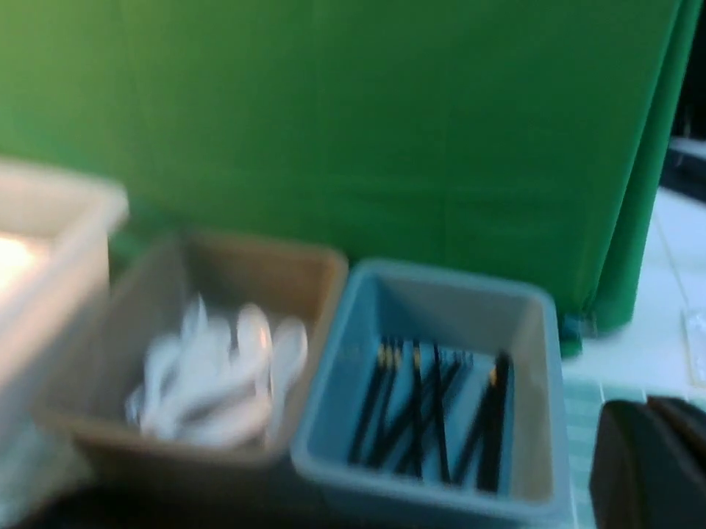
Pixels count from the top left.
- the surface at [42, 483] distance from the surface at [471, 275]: 47 cm
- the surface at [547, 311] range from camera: 68 cm
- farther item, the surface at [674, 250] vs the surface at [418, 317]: the surface at [674, 250]
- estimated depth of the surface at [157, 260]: 75 cm
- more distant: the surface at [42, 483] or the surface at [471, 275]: the surface at [471, 275]
